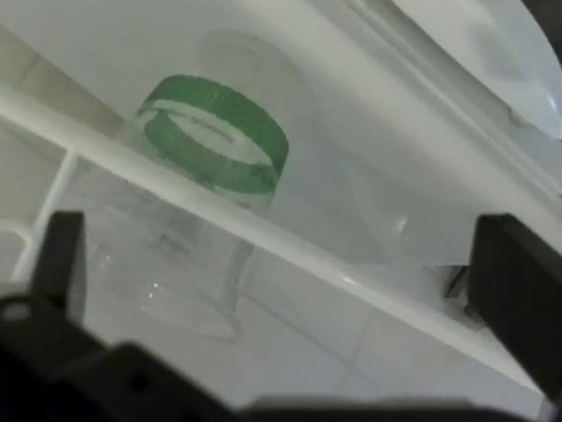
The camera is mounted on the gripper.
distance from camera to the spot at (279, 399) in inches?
around 22.4 inches
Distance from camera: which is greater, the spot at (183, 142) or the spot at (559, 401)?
the spot at (183, 142)
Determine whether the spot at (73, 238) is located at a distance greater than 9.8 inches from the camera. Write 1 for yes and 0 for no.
0
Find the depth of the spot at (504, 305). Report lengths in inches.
around 6.3 inches
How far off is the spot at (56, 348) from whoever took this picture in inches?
around 4.1 inches
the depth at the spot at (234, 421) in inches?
around 3.4 inches
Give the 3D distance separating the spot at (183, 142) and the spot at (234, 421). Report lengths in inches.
around 8.1 inches
